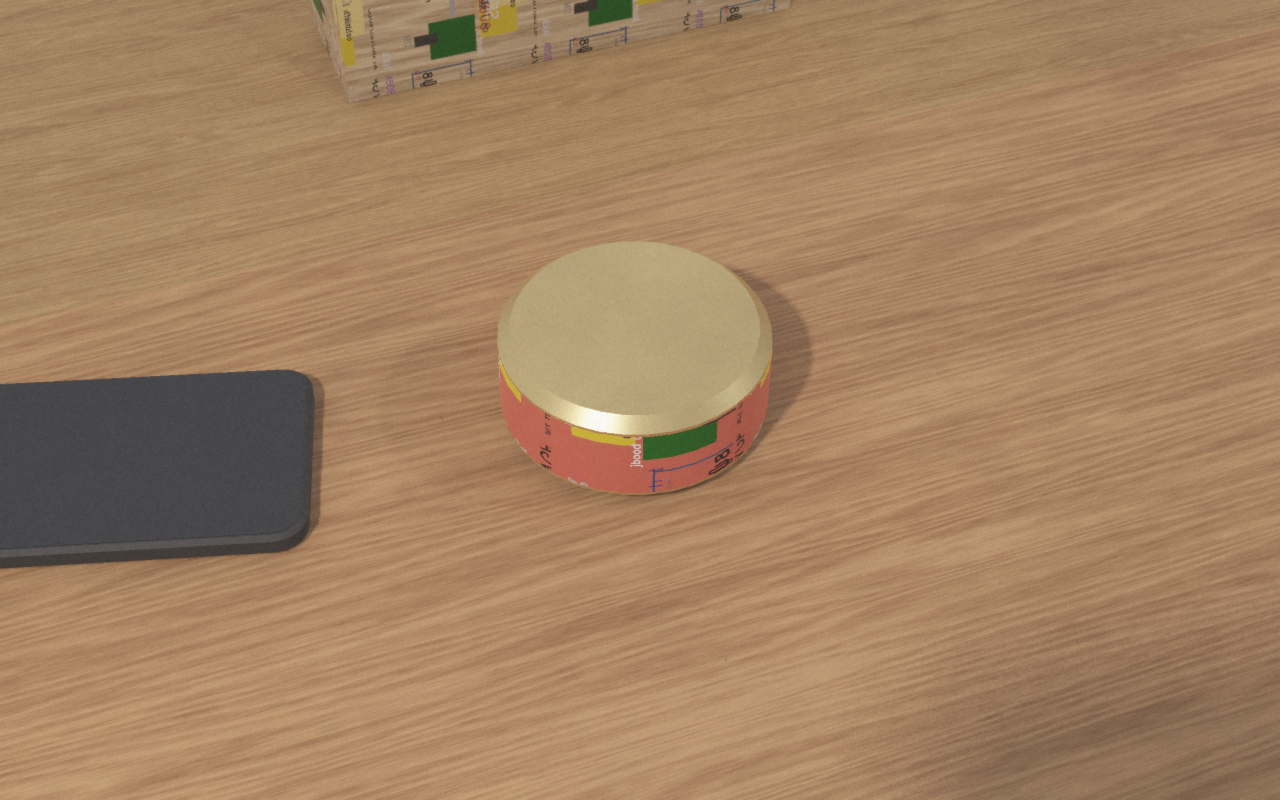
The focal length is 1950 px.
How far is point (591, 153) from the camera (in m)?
1.82
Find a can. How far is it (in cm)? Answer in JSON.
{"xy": [634, 367], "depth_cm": 58.6}
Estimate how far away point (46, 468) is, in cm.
59.1
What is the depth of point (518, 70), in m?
1.91
